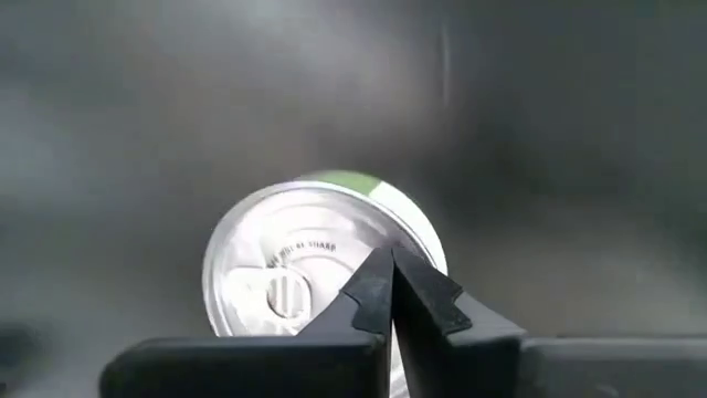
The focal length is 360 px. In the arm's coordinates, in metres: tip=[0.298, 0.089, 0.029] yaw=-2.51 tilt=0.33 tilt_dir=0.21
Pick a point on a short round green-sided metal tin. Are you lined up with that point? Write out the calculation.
Short round green-sided metal tin: pixel (320, 265)
Where the gripper would land: (414, 228)
Error right in the image ~ -0.025 m
Error up in the image ~ -0.005 m
Image right, in the arm's axes = (cos(yaw), sin(yaw)) = (cos(-2.51), sin(-2.51)) = (-0.807, -0.590)
Image up, in the arm's axes = (-sin(yaw), cos(yaw)) = (0.590, -0.807)
Move = error right * image right + error up * image up = -0.025 * (-0.807, -0.590) + (-0.005) * (0.590, -0.807) = (0.017, 0.019) m
Target = tip + move = (0.298, 0.089) + (0.017, 0.019) = (0.315, 0.108) m
Length of the move = sqrt(0.017**2 + 0.019**2) = 0.025 m
Lined up (within 0.02 m)? 0.025 >= 0.02, so no
